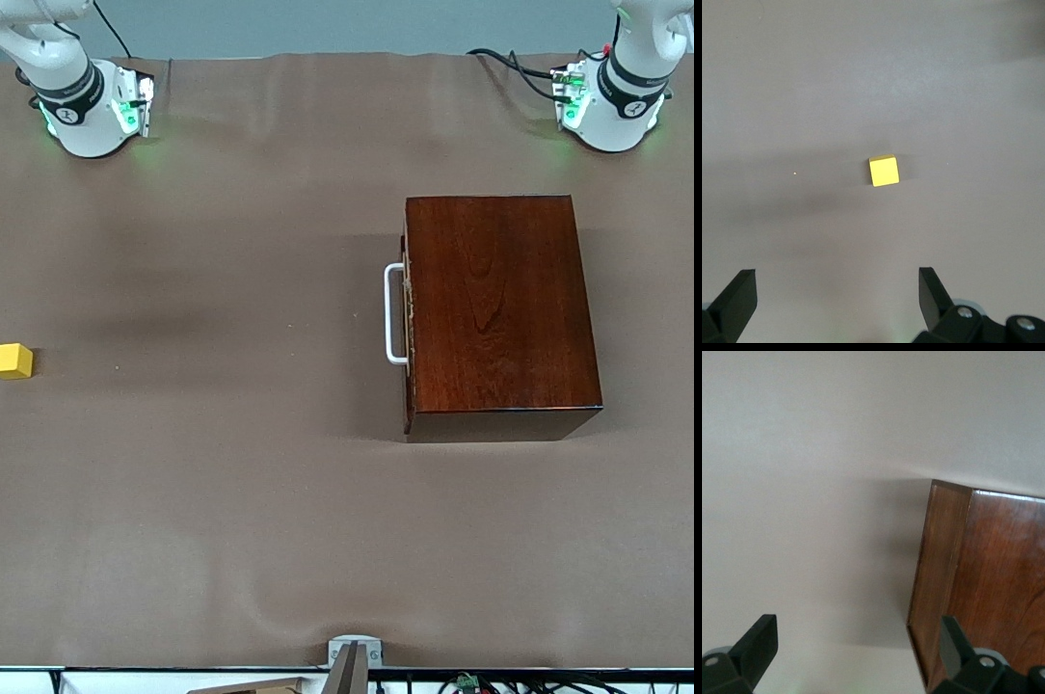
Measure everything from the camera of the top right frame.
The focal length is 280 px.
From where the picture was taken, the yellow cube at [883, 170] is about 54.1 cm away.
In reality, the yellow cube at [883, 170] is 5.4 cm wide.
